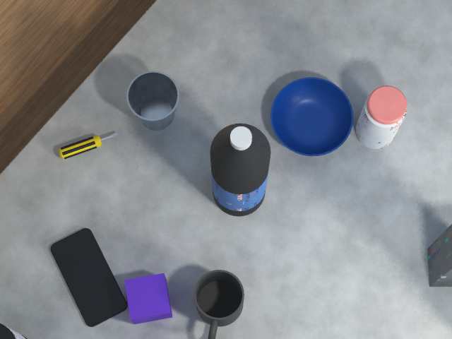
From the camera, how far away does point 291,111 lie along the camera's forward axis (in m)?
1.771

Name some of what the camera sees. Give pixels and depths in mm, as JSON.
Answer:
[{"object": "phone", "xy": [89, 277], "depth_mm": 1696}, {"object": "screwdriver", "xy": [83, 145], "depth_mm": 1740}]

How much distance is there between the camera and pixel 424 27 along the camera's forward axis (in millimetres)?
1816

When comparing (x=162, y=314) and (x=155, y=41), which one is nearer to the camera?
(x=162, y=314)

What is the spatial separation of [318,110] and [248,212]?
21.5cm

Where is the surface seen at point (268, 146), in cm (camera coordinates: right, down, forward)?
(6.1, -3.3, 151.1)

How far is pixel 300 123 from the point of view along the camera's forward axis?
176.7 cm

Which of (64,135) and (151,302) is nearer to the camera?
(151,302)

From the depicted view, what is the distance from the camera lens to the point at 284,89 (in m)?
1.745

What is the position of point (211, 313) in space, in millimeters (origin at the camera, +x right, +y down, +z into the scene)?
(-23, 231, 1685)

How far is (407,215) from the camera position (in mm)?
1730

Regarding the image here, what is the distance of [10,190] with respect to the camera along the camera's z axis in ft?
5.715

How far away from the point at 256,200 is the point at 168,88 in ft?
0.793

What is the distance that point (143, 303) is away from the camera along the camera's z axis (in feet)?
5.348

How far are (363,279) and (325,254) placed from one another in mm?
72

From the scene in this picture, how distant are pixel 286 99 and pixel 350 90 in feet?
0.378

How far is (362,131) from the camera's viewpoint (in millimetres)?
1709
